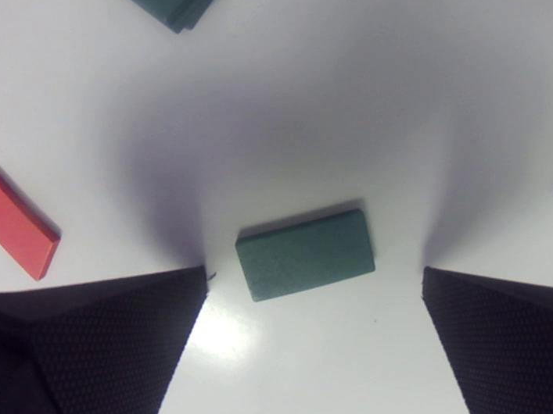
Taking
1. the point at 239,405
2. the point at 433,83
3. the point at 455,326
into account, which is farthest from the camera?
the point at 239,405

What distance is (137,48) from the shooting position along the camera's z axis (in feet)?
0.35

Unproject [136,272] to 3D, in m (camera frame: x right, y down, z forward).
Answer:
(-0.050, 0.024, 0.121)

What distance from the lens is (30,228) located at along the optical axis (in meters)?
0.11

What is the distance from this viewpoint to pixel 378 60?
0.11 metres

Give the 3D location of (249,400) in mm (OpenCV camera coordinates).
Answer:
(-13, 80, 132)

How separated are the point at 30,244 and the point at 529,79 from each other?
20.2 cm

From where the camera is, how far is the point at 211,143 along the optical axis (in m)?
0.11

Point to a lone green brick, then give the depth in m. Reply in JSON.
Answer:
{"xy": [304, 253], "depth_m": 0.114}

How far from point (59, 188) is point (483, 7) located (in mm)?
171

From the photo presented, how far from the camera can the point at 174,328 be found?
8.9 centimetres

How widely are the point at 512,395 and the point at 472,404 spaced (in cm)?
2.2

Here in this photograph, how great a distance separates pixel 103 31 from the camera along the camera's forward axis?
10.4 centimetres

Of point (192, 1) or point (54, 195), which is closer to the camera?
point (192, 1)

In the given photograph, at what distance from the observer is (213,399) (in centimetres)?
13.2

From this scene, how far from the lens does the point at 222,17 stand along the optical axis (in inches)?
4.09

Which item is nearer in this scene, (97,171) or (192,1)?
(192,1)

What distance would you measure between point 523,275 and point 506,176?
4.5cm
